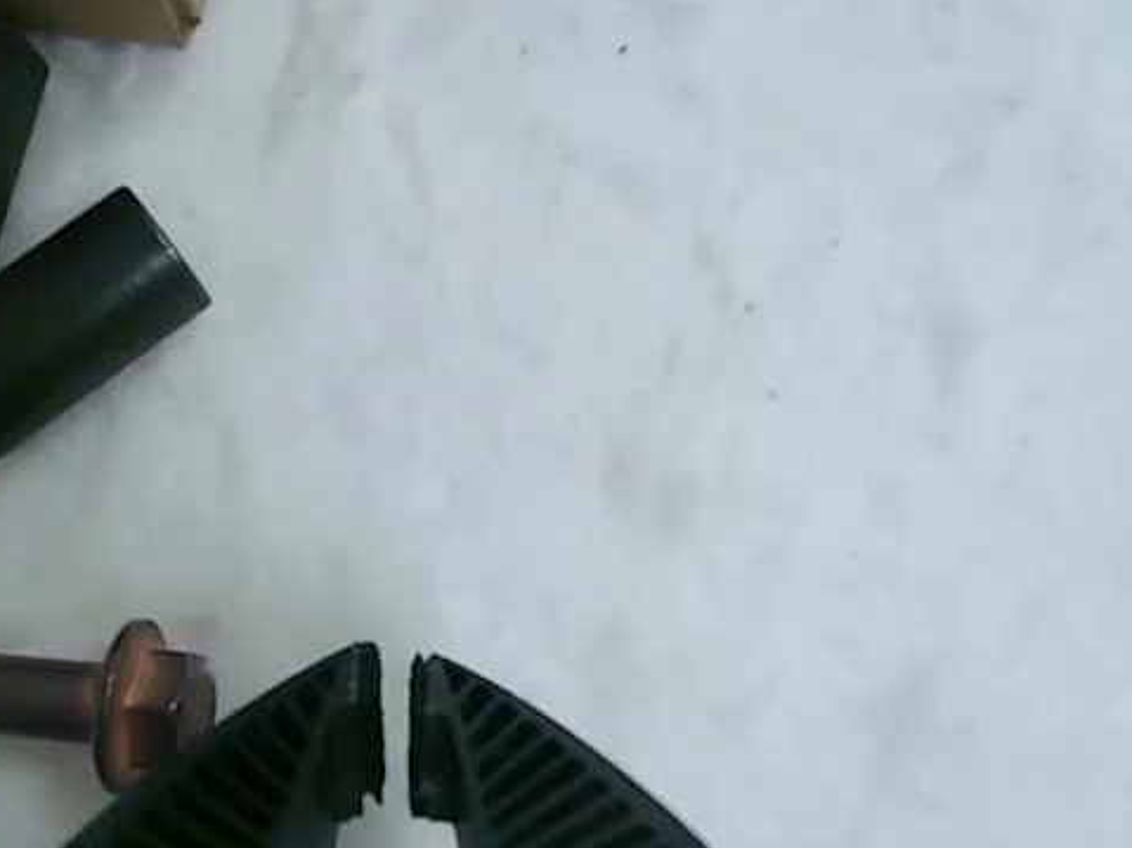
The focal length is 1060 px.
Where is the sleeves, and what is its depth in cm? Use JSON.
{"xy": [57, 320], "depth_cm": 13.1}
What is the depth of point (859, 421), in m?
0.14
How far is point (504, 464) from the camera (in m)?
0.14
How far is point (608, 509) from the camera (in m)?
0.14
